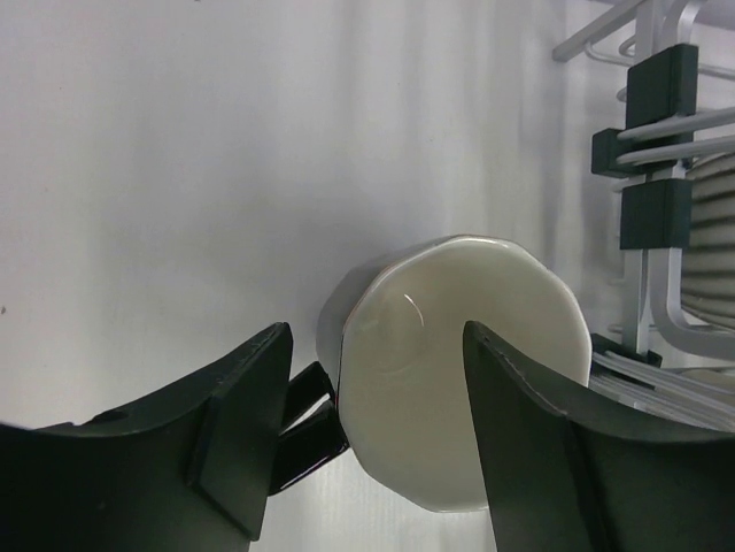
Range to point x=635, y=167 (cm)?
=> around 19.9cm
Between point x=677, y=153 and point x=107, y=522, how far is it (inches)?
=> around 8.5in
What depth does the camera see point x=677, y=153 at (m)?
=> around 0.179m
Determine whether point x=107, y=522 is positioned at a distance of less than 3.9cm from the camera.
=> no
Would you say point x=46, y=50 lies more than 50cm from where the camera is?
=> no
